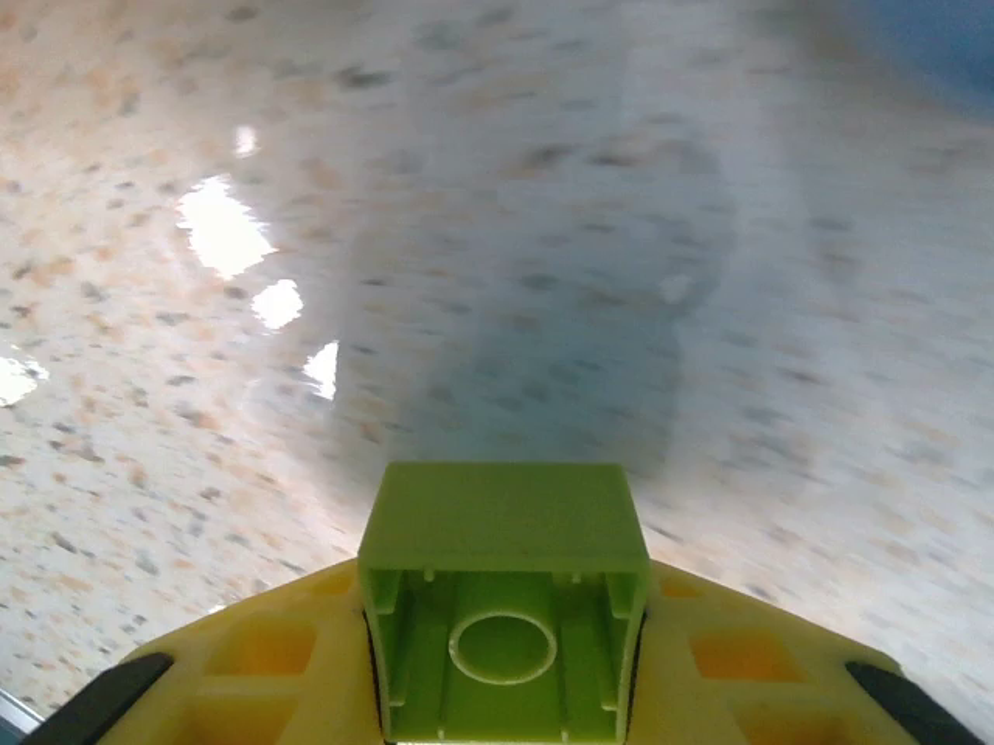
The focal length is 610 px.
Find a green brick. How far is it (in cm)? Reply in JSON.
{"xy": [485, 658], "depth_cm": 8.4}
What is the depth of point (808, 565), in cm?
10.9
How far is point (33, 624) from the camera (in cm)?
11.8
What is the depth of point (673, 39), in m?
0.08
